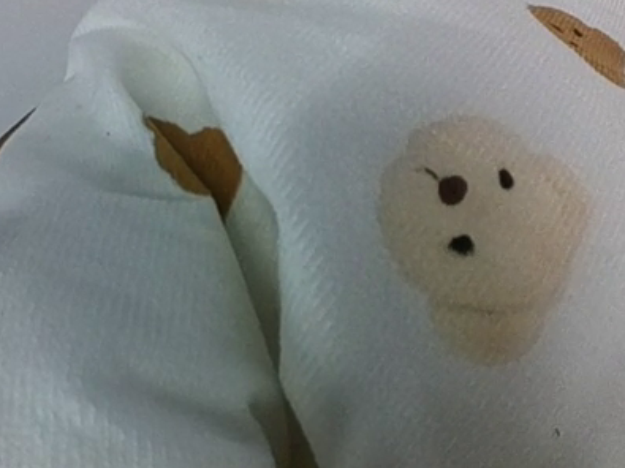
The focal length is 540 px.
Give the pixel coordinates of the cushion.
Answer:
(458, 296)

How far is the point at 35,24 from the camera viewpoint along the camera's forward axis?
34.4cm

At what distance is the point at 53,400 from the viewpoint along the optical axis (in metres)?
0.06

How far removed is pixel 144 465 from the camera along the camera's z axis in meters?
0.06

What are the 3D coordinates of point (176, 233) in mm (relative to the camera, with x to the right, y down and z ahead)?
(-24, 0, 93)

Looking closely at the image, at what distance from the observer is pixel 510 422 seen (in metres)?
0.11

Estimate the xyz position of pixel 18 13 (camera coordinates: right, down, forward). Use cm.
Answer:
(-21.7, -17.4, 34.9)

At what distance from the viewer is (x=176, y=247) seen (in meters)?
0.09

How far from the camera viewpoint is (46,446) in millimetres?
56

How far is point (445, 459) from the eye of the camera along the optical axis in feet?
0.35

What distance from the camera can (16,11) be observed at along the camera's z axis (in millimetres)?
350

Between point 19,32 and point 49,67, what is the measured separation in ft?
0.17
